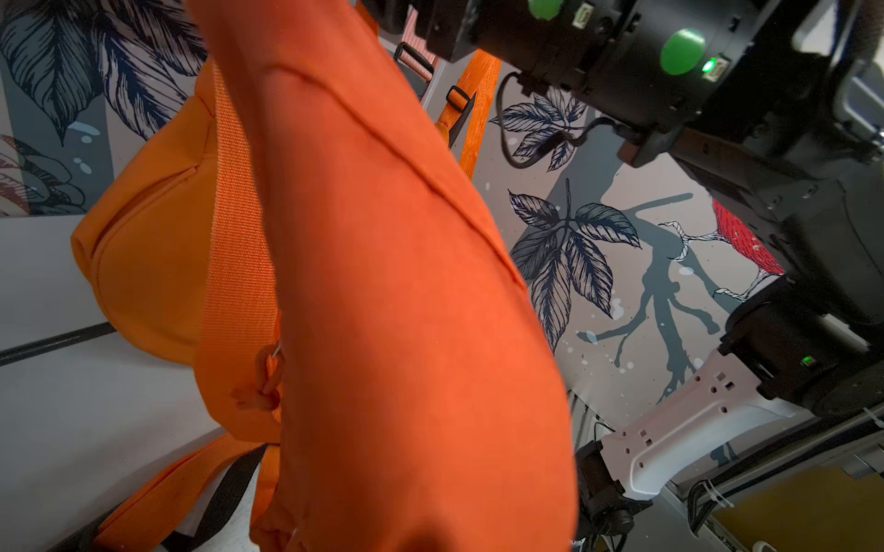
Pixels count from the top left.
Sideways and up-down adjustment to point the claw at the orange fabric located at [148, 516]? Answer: 239 millimeters left and 196 millimeters down
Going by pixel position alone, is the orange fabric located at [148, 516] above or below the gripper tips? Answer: below
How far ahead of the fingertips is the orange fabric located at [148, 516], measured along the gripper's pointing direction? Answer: approximately 79 millimeters
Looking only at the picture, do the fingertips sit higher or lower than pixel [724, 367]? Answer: lower
